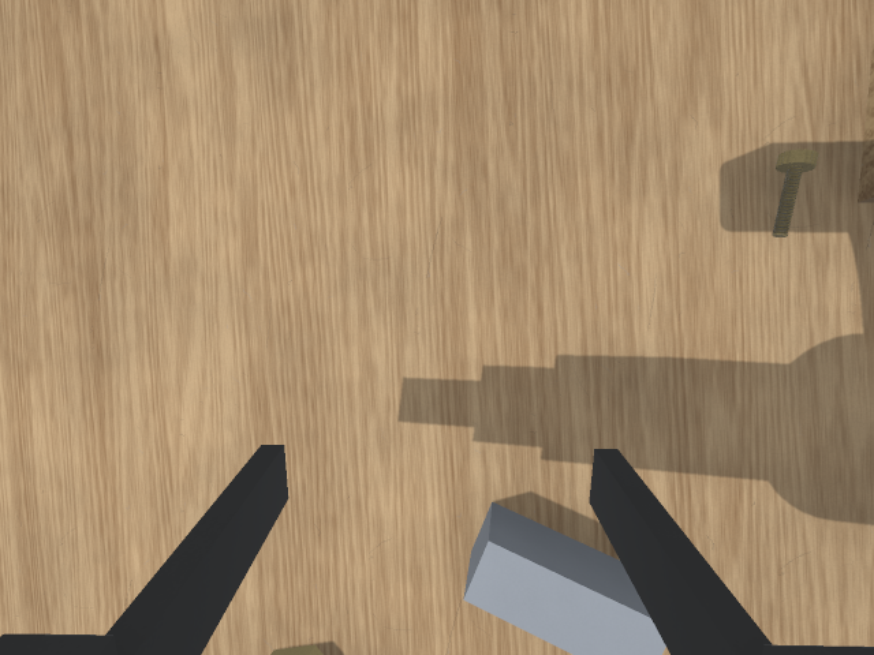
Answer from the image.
[request] Is the bolt @ x=791, y=184 less than 9 cm from where the fingers end?
[reply] nope
[request] Robot self-check: advance 5 cm in gripper direction; still short of point x=215, y=481?
[reply] yep
[request] How much does the wrist need to advance for the fingertips to be even with point x=56, y=416 (centimeters)? Reply in plain English.
[reply] 8 cm more.
[request] In the end effector's frame, what displacement reaches the block @ x=557, y=588 (centimeters)? Reply in plain English.
[reply] Shift 4 cm to the right, 5 cm down and 0 cm forward.
[request] hmm, point x=376, y=15... left of my hand or right? Reply in plain English.
[reply] Left, I think.
[request] From the wrist camera view, is point x=215, y=481 on the gripper's left side?
[reply] yep
[request] am i left of point x=56, y=416
[reply] nope
